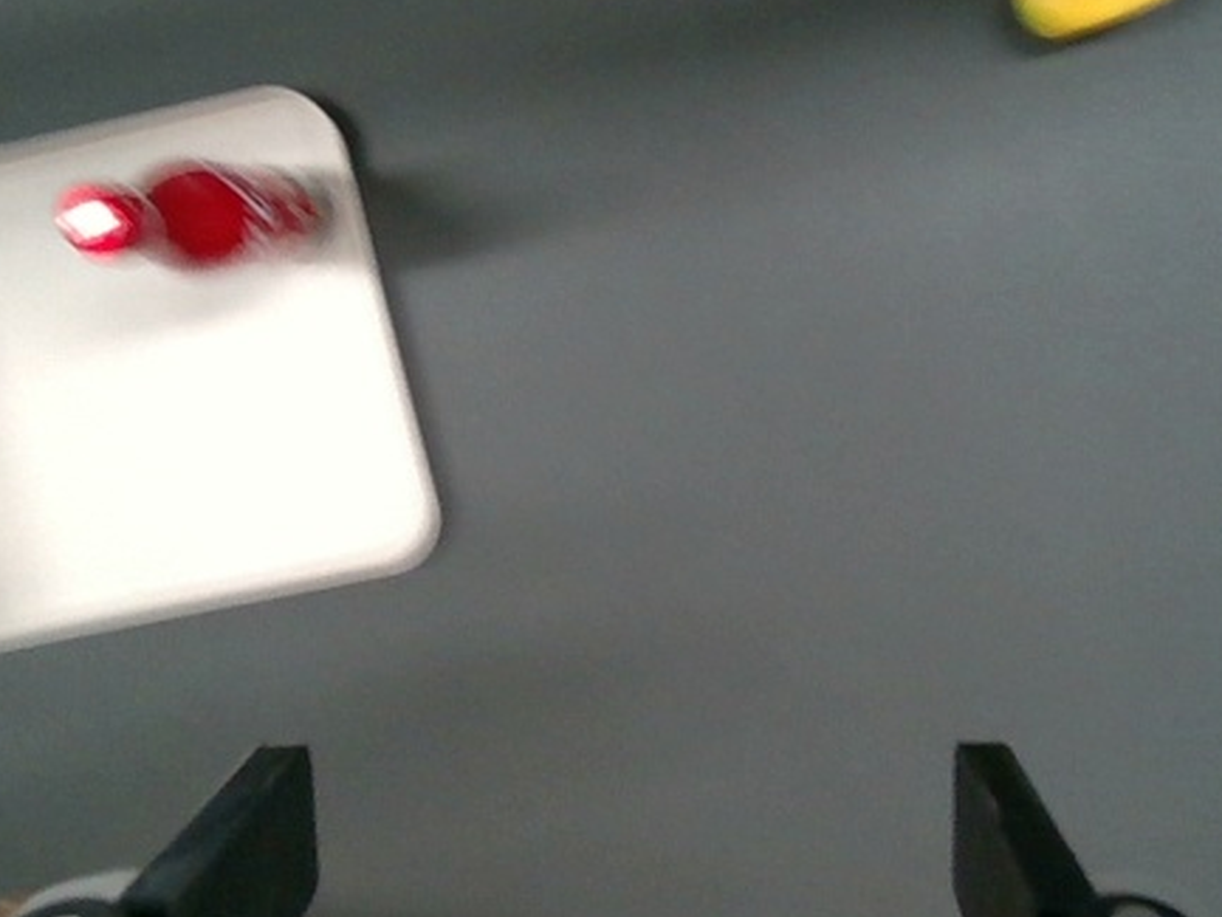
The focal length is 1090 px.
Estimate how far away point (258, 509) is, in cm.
60.3
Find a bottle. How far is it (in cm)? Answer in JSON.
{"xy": [198, 213], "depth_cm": 45.6}
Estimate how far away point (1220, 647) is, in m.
0.596
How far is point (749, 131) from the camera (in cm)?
56.9
